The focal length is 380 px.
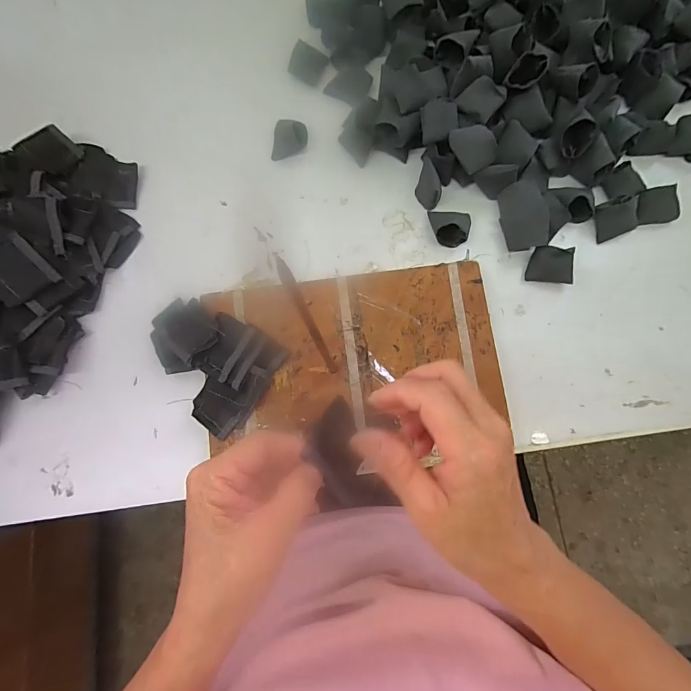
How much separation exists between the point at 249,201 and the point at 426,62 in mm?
233

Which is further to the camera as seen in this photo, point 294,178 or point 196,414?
point 294,178

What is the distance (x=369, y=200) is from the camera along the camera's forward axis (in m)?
0.395

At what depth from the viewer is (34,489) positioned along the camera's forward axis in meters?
0.342

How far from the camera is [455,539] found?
185 mm

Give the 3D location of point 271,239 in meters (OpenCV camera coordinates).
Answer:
(-0.077, -0.110, 0.390)

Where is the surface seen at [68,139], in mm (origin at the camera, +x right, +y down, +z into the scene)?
(-287, -213, 388)

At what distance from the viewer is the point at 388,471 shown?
19.1cm

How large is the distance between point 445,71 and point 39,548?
106.2cm

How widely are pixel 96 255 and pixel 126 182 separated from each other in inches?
3.42

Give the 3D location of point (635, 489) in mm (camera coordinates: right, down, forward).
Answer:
(802, 398, 1038)

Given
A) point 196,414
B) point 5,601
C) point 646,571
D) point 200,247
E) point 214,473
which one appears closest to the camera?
point 214,473

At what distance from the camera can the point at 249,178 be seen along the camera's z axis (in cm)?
40.5

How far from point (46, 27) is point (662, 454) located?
1.584 meters

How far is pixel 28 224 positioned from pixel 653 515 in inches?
56.70

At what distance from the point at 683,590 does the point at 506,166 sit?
1276mm

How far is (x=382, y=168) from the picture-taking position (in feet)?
1.312

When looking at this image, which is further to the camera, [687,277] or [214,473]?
[687,277]

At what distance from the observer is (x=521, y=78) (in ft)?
1.172

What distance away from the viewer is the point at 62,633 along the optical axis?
79.1 cm

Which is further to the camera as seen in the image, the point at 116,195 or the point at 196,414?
the point at 116,195

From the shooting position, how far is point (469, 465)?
0.568ft

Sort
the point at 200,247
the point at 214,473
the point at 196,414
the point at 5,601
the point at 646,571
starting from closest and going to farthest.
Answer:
the point at 214,473 < the point at 196,414 < the point at 200,247 < the point at 5,601 < the point at 646,571
